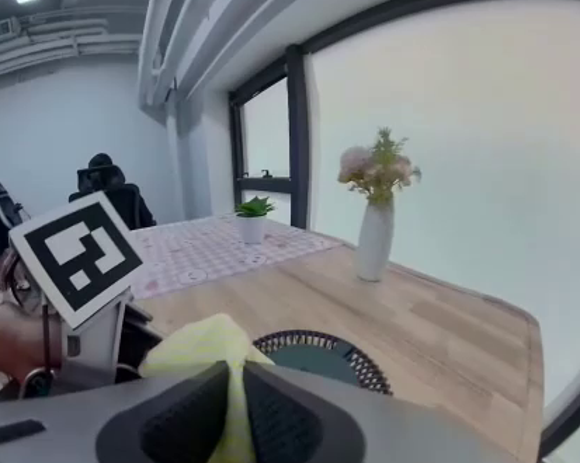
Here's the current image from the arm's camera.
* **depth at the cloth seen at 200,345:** 10.1 cm
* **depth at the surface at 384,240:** 46.6 cm
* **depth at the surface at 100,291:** 7.9 cm
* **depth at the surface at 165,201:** 246.5 cm
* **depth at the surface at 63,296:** 6.2 cm
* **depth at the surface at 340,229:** 132.0 cm
